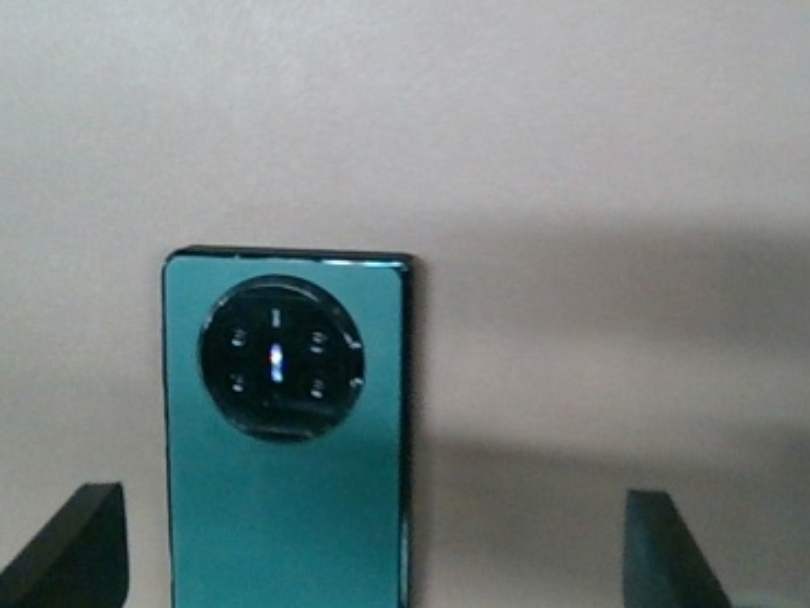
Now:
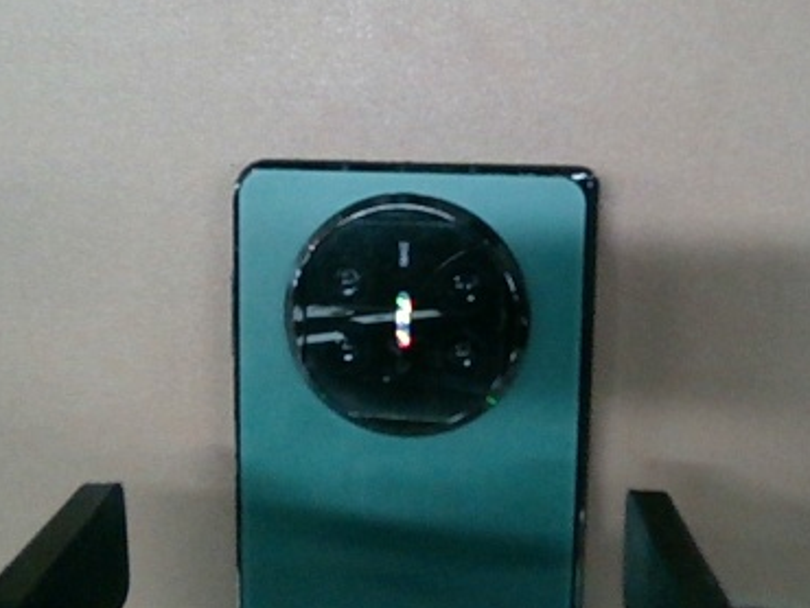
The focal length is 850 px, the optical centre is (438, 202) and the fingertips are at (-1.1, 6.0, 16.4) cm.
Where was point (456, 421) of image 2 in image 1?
[314, 433]
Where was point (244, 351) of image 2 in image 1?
[170, 384]
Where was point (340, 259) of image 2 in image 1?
[233, 321]
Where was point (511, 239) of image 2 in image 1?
[349, 306]
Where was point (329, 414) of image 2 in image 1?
[228, 427]
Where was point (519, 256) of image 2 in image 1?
[356, 319]
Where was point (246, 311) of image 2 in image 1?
[171, 357]
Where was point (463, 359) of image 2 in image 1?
[317, 391]
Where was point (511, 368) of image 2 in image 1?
[351, 397]
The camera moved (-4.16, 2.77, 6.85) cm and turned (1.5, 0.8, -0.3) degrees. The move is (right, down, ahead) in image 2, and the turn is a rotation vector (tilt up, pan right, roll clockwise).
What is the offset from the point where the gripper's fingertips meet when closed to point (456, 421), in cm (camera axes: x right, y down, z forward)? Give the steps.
In image 1: (314, 433)
Lens distortion: small
Corrected for the turn = (314, 433) rotated by (-1.5, -0.8, 0.3) degrees = (300, 457)
Shift in x = 300 - 456 = -156 px
Pixels from centre = 300 - 438 = -138 px
Depth = (focal length * move right - pixels from centre * move ahead) / shift = (850 * (-4.16) - (-138) * 6.85) / (-156) = (-3536 - (-945.3)) / (-156) = -2590.7 / (-156) = 16.6 cm
Right of the camera = (x - centre x) * depth / focal length = (456 - 438) * 16.6 / 850 = 0.4 cm
Down from the camera = (y - centre y) * depth / focal length = (421 - 202) * 16.6 / 850 = 4.3 cm
Offset = (right, down, depth) - fingertips = (0.4, 4.3, 16.6) - (-1.1, 6.0, 16.4) = (1.5, -1.7, 0.2) cm
Between the fingers? maybe
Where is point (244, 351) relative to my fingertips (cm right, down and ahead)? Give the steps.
In image 1: (170, 384)
Lens distortion: small
Corrected for the turn = (170, 384) rotated by (-1.5, -0.8, 0.3) degrees = (154, 407)
Shift in x = 154 - 244 = -90 px
Pixels from centre = 154 - 438 = -284 px
Depth = (focal length * move right - pixels from centre * move ahead) / shift = (850 * (-4.16) - (-284) * 6.85) / (-90) = (-3536 - (-1945.4)) / (-90) = -1590.6 / (-90) = 17.7 cm
Right of the camera = (x - centre x) * depth / focal length = (244 - 438) * 17.7 / 850 = -4.0 cm
Down from the camera = (y - centre y) * depth / focal length = (351 - 202) * 17.7 / 850 = 3.1 cm
Offset = (right, down, depth) - fingertips = (-4.0, 3.1, 17.7) - (-1.1, 6.0, 16.4) = (-2.9, -2.9, 1.3) cm
Between the fingers? no
